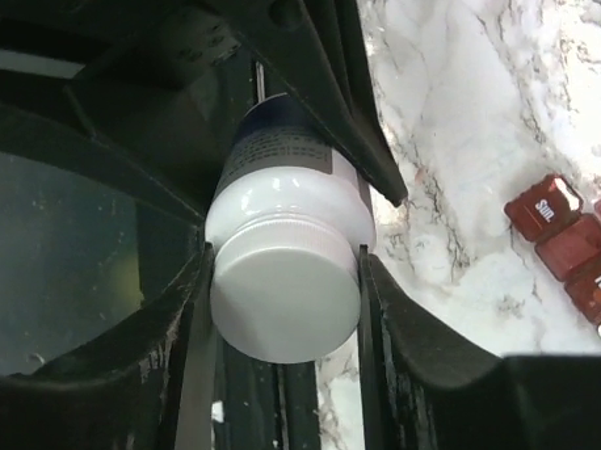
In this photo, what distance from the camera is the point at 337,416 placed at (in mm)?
380

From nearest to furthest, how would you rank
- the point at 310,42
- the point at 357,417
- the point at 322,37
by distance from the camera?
the point at 310,42 → the point at 322,37 → the point at 357,417

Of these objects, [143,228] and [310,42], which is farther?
[143,228]

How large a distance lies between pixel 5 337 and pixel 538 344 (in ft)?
1.605

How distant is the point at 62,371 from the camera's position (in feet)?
0.232

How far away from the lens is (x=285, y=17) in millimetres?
125

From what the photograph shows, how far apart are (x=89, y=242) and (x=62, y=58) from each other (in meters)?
0.359

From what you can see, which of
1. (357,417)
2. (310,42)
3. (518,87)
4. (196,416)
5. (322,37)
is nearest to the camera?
(196,416)

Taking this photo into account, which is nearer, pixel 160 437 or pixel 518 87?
pixel 160 437

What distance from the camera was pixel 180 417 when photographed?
0.282ft

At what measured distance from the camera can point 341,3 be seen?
6.72 inches

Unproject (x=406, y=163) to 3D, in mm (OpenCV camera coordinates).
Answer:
(75, -44, 363)

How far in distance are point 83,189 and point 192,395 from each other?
17.22 inches

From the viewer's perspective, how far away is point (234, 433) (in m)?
0.417

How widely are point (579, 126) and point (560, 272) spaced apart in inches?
3.70

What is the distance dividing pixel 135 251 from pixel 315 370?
0.628 ft

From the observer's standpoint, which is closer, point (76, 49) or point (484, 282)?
point (76, 49)

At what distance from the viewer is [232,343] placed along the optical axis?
13.8 centimetres

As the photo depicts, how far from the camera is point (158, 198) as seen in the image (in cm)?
16.6

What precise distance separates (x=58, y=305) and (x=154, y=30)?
0.413m

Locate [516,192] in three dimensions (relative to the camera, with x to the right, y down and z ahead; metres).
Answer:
(0.141, -0.022, 0.332)

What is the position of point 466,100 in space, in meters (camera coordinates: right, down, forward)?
(0.114, -0.086, 0.346)

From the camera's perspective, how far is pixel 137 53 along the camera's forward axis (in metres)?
0.159
